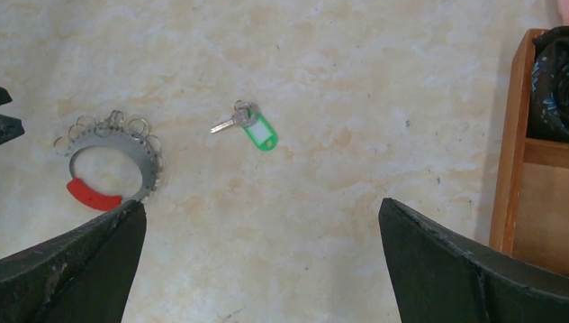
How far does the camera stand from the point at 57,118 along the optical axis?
1.551ft

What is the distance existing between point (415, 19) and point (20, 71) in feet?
1.68

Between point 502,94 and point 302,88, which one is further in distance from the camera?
point 302,88

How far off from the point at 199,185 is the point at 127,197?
0.09 m

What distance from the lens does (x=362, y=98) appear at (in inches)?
14.36

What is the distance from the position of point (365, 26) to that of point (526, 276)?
34.5 cm

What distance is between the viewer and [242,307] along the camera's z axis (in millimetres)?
342

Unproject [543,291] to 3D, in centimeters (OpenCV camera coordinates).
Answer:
(4.4, 2.2, 6.7)

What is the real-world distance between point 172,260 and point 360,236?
0.18 m

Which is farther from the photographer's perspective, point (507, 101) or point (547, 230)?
point (507, 101)

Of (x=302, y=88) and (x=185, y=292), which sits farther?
(x=302, y=88)

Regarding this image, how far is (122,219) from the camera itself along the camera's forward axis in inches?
4.83

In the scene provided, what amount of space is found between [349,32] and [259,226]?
21.1cm

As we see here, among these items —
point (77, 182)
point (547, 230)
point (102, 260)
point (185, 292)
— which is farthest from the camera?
point (77, 182)

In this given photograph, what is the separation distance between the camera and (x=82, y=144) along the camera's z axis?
44.8cm

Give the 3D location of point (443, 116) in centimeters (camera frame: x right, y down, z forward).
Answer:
(13.7, -3.9, 33.9)

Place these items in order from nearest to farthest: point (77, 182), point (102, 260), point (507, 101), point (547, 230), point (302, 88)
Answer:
point (102, 260) → point (547, 230) → point (507, 101) → point (302, 88) → point (77, 182)

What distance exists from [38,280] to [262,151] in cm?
30.4

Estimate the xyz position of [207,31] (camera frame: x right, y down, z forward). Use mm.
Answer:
(-89, -150, 442)

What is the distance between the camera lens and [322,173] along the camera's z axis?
355mm

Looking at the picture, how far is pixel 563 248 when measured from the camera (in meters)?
0.28

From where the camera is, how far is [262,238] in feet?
1.16

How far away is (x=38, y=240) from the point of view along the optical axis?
16.83 inches
